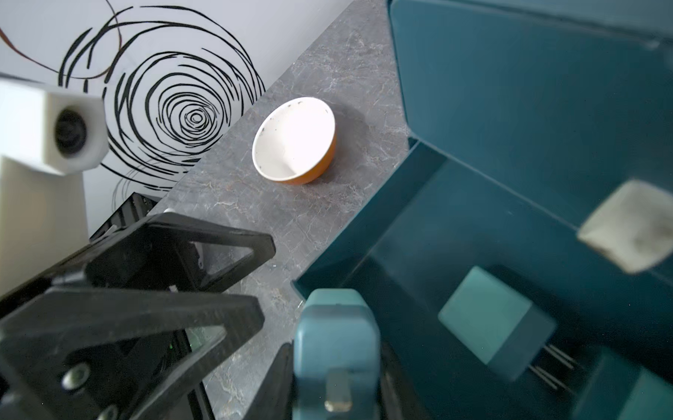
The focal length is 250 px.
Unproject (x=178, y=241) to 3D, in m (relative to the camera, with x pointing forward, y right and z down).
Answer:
(0.162, -0.103, 0.019)

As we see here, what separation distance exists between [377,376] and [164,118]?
0.535 meters

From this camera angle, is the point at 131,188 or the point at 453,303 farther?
the point at 131,188

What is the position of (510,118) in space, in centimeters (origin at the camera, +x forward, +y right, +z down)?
(8.7, 6.0, -2.9)

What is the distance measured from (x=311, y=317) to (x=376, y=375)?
0.025m

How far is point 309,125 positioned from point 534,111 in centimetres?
30.0

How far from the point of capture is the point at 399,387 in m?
0.069

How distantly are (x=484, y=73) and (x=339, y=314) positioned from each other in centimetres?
8.5

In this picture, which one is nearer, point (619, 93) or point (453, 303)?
point (619, 93)

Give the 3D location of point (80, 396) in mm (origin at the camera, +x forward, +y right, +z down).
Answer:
(90, -94, 64)

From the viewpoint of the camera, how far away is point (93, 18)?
0.336m

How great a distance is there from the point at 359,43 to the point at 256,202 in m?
0.299

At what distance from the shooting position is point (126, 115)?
1.364 ft

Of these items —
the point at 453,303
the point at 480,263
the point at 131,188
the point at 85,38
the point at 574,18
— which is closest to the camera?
the point at 574,18

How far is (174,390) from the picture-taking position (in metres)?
0.103

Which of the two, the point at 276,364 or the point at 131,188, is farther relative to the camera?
the point at 131,188

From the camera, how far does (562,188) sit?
0.301 ft

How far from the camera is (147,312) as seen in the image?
9.3 centimetres

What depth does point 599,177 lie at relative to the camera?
78 millimetres

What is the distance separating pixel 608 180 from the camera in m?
0.077

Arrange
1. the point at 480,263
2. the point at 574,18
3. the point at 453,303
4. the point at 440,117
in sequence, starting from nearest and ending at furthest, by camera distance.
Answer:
the point at 574,18
the point at 440,117
the point at 453,303
the point at 480,263

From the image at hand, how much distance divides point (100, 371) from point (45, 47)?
0.449 metres

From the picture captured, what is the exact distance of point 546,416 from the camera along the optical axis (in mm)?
136
